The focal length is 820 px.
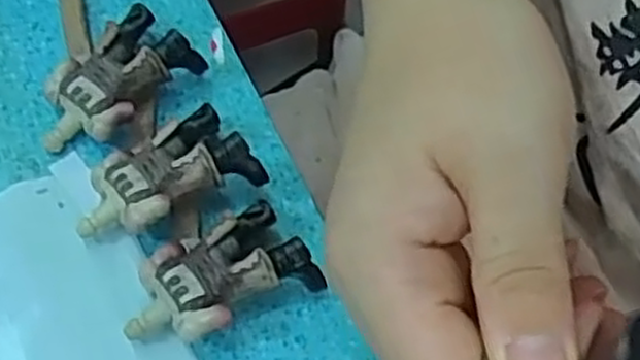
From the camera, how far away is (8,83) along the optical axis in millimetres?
292

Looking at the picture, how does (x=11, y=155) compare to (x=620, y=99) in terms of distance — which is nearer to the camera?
(x=620, y=99)

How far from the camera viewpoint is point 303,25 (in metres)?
1.11

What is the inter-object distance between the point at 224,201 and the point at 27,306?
76 mm

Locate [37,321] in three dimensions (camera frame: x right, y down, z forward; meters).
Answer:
(-0.089, 0.045, 0.250)

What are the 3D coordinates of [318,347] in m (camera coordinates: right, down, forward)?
(0.000, 0.054, 0.263)

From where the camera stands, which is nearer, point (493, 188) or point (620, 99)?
point (493, 188)

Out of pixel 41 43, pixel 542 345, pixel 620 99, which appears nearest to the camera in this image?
pixel 542 345

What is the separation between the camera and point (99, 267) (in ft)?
0.86

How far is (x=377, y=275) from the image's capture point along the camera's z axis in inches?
7.30

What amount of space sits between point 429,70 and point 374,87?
0.60 inches

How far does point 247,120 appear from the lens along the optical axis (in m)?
0.30

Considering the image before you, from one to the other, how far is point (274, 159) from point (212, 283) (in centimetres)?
6.3

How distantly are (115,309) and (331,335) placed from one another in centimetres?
7.0

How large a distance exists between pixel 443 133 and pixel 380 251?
29 mm

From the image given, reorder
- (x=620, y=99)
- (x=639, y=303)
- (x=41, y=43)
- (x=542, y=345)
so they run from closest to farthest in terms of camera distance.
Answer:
(x=542, y=345) → (x=620, y=99) → (x=639, y=303) → (x=41, y=43)

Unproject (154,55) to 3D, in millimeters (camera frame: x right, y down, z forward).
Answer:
(-57, -43, 281)

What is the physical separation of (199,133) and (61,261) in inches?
2.46

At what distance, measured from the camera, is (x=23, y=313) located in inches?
9.87

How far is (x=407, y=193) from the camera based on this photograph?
18.7 cm

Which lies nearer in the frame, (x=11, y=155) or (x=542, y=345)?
(x=542, y=345)

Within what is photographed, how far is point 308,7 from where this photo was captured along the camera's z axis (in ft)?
3.60

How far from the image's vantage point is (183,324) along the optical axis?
24.1 cm
